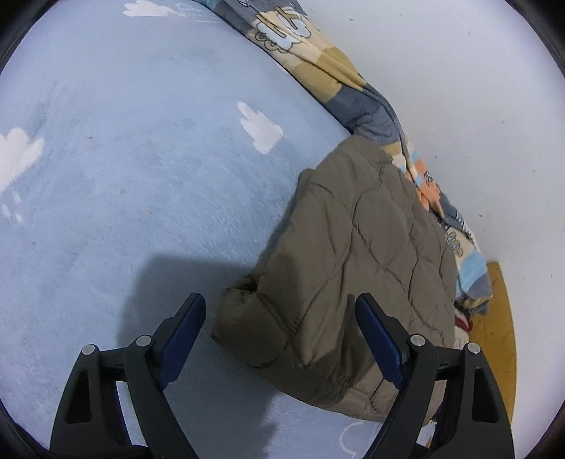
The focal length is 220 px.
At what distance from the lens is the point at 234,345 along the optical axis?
106 millimetres

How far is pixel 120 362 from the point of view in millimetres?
54

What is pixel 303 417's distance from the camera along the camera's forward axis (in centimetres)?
15.3

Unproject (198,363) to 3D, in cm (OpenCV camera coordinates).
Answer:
(-5.5, 8.4, 11.9)

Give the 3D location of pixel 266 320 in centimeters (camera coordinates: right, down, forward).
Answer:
(-0.8, 4.3, 10.7)

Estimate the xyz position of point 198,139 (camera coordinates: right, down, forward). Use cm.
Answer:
(-7.7, -9.1, 17.9)

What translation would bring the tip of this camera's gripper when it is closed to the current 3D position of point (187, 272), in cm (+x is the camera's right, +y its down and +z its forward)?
(-6.3, -1.1, 0.7)

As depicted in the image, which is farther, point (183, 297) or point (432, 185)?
point (432, 185)

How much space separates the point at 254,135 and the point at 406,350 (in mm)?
251

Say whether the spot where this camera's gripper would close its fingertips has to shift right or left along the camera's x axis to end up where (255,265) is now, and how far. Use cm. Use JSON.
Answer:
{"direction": "left", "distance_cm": 2.1}

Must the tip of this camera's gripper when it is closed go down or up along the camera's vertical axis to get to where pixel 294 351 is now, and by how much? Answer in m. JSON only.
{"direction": "down", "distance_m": 0.025}

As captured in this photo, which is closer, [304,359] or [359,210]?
[304,359]

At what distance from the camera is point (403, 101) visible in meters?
0.698

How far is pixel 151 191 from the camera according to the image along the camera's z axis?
0.443ft

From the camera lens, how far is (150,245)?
0.125 metres

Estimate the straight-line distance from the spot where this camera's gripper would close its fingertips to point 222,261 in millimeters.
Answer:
54

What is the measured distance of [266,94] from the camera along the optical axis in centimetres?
29.7

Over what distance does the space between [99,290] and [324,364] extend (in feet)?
0.449

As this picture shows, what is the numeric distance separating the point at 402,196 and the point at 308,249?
0.169 metres

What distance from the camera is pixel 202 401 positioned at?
0.108 metres

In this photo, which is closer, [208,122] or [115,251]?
[115,251]

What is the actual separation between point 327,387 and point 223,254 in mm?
118

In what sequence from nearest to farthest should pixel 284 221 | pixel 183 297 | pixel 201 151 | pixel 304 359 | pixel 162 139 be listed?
pixel 304 359
pixel 183 297
pixel 162 139
pixel 201 151
pixel 284 221

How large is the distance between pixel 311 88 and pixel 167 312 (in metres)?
0.515

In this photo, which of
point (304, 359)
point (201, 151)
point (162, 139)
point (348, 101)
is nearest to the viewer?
point (304, 359)

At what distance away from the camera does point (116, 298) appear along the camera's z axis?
9.8cm

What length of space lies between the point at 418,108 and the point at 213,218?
3.273ft
